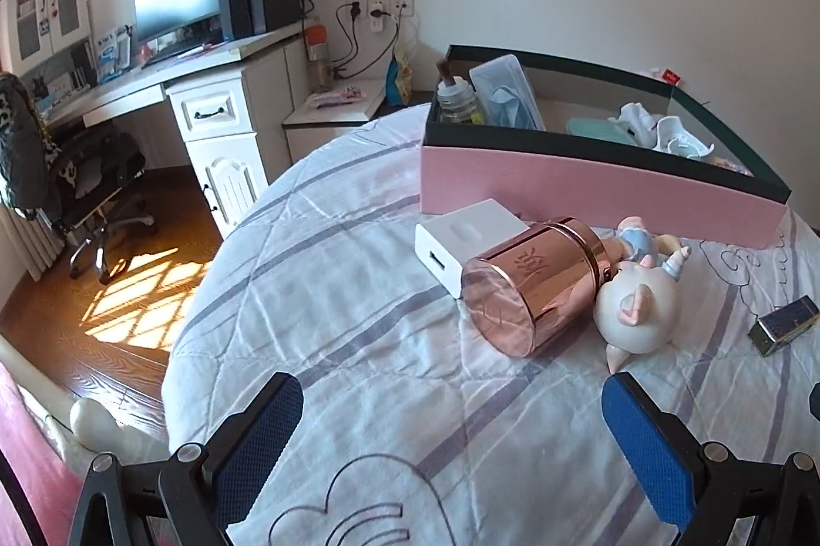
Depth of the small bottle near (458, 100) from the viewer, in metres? 0.209 m
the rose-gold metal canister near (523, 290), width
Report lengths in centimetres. 4.2 cm
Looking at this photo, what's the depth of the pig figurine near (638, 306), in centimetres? 12.3 cm
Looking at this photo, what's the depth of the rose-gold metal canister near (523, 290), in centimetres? 13.1 cm
